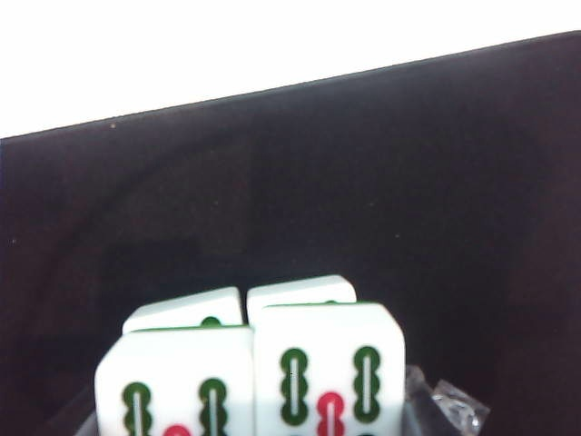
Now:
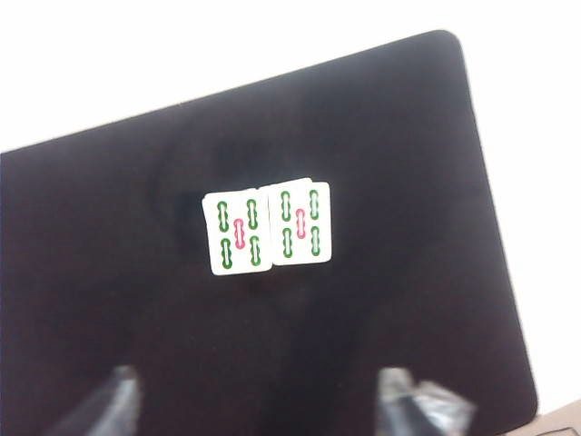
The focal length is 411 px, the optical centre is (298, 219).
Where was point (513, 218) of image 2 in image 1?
out of view
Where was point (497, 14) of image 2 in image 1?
out of view
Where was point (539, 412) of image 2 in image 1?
out of view
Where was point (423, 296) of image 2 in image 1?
out of view
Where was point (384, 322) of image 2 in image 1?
out of view
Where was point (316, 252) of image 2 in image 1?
out of view
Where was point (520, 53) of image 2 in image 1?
out of view
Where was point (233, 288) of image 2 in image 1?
out of view
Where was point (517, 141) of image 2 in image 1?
out of view
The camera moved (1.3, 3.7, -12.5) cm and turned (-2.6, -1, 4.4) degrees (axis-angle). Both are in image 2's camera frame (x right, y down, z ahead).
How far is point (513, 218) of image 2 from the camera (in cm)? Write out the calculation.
Match in image 1: out of view, so can't triangulate
Depth by eye ≈ 29.2 cm
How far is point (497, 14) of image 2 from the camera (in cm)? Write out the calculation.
Match in image 1: out of view, so can't triangulate
Depth by eye ≈ 27.3 cm
